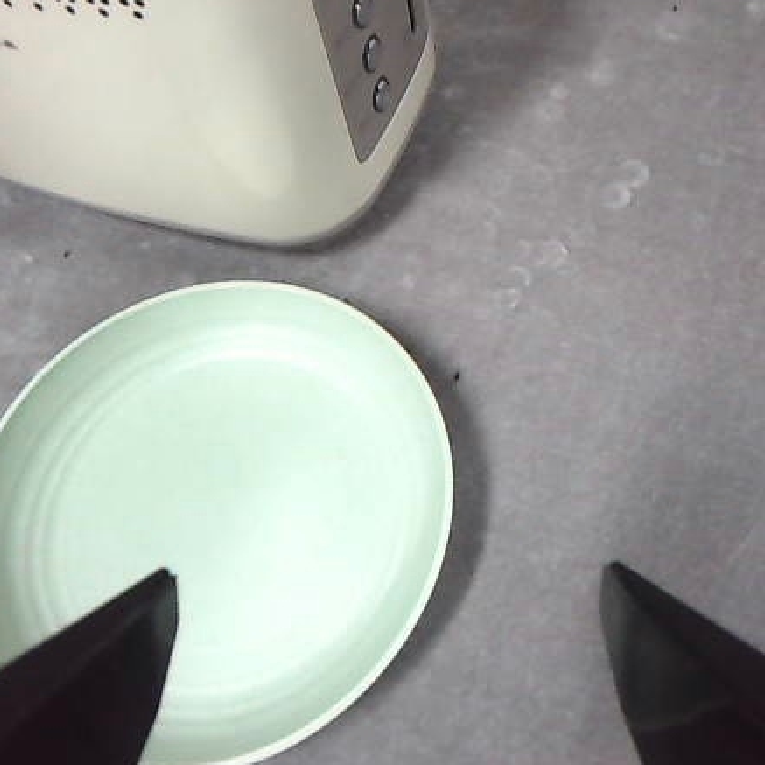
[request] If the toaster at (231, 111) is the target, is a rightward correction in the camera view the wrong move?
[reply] Yes.
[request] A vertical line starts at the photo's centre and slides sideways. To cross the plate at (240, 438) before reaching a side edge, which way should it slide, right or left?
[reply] Left.
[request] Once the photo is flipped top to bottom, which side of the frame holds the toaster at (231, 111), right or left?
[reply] Left.
